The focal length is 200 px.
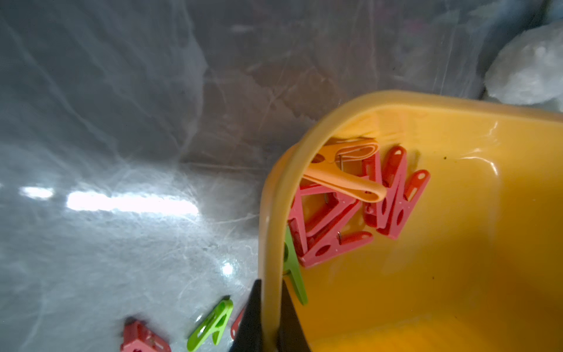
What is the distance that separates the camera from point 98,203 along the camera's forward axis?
88 mm

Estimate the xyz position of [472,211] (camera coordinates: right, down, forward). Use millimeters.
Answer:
(168, 27, 165)

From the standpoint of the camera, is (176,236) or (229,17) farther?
(176,236)

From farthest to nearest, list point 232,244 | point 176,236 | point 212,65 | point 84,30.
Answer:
point 232,244 → point 176,236 → point 212,65 → point 84,30

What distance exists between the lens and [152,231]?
10.8cm

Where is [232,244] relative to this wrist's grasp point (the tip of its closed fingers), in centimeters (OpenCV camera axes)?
(-3.0, -0.3, 5.3)

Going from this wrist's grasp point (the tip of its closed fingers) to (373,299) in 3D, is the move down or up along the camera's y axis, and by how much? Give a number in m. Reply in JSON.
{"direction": "down", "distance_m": 0.039}

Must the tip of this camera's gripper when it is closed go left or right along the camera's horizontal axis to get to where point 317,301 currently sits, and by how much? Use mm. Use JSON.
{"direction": "right", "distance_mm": 32}

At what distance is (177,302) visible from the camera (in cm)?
14.5

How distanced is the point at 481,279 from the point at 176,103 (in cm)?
27.1

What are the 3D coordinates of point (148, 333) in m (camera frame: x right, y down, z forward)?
(-0.087, 0.103, 0.138)

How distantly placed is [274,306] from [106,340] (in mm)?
137

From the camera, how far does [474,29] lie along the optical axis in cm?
19.6

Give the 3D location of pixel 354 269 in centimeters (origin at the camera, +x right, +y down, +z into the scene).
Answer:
(6.1, 6.5, 14.6)

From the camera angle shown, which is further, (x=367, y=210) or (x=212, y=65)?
(x=367, y=210)

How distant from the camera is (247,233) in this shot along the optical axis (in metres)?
0.151

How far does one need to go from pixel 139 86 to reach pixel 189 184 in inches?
1.92

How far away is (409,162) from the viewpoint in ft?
0.457

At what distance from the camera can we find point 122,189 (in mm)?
91

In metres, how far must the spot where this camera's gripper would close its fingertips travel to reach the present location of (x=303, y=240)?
0.031

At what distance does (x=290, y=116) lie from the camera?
121mm

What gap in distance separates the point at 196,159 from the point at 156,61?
0.142ft

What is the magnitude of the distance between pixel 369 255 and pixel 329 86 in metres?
0.118

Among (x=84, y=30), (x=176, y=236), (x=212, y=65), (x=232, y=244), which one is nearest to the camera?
(x=84, y=30)

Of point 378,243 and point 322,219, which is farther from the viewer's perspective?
point 378,243

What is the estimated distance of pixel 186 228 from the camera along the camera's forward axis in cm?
12.0

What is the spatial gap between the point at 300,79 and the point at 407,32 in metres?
0.100
